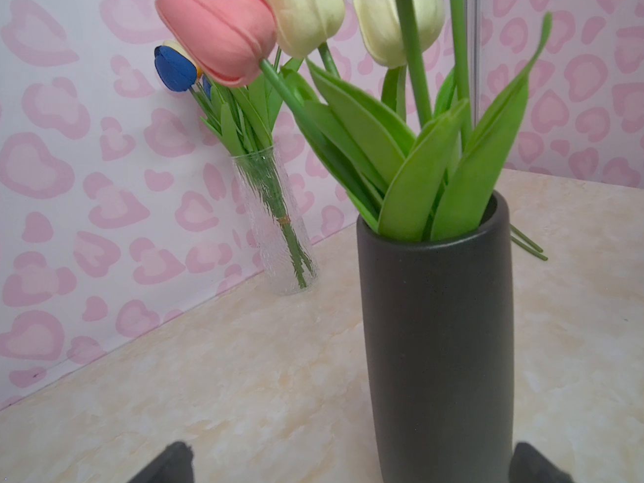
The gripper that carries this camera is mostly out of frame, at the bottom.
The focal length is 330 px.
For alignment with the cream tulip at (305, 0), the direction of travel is left.
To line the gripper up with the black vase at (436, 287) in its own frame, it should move 4 cm right and 2 cm up.
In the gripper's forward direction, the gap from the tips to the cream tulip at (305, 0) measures 11 cm.
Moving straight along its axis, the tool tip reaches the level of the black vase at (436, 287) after 6 cm.
